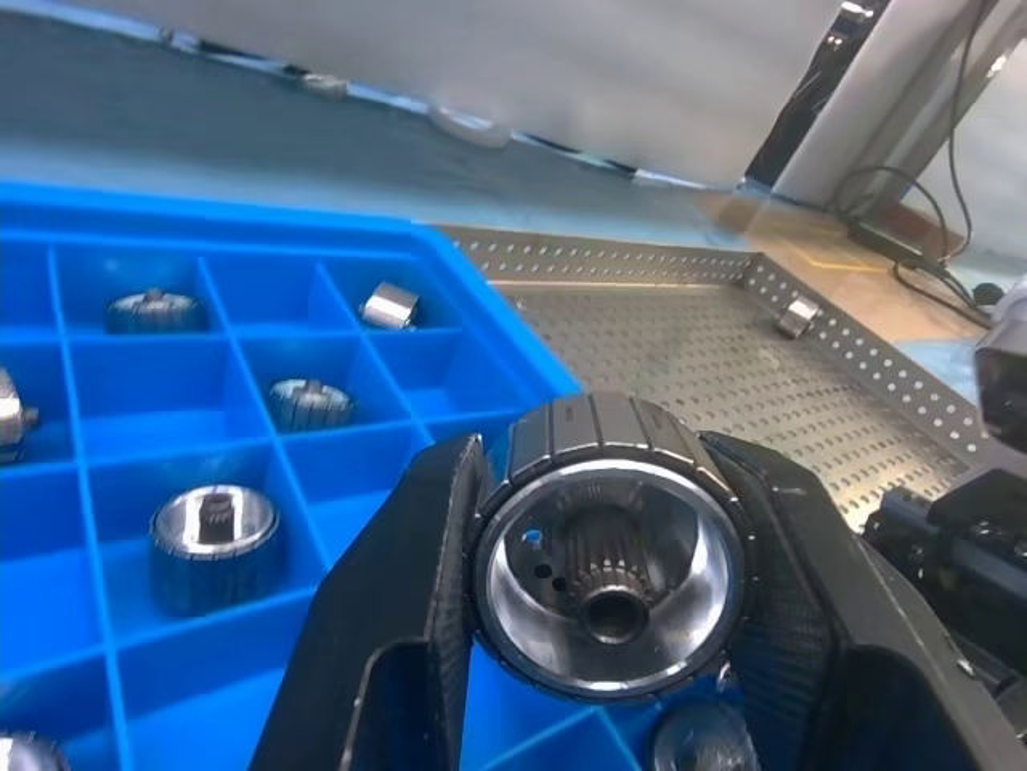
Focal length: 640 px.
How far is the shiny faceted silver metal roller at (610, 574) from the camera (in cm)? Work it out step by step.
Physical size ≈ 4.2 cm
Endpoints: (610, 394), (610, 699)
Apparent size = 699 - 394 = 305 px
Depth = focal length × physical size / apparent size = 640 × 4.2 / 305 = 8.8 cm
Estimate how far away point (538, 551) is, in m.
0.09
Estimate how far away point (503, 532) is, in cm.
8.1
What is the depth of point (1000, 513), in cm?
16.3
